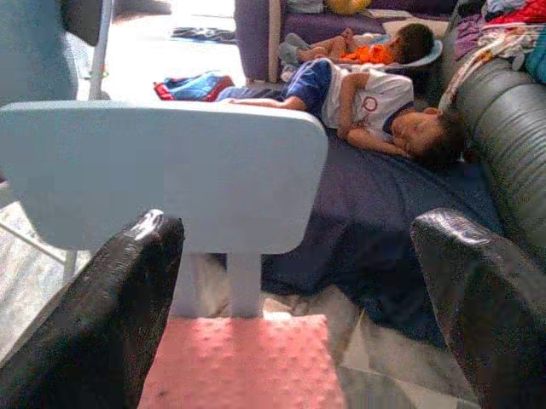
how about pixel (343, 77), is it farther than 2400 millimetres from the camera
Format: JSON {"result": false}
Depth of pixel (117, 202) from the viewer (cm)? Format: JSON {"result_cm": 41}
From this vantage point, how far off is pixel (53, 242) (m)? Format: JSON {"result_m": 0.44}
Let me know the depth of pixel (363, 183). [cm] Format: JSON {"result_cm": 91}
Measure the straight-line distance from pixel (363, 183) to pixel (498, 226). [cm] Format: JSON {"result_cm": 33}
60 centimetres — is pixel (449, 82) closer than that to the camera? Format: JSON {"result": false}
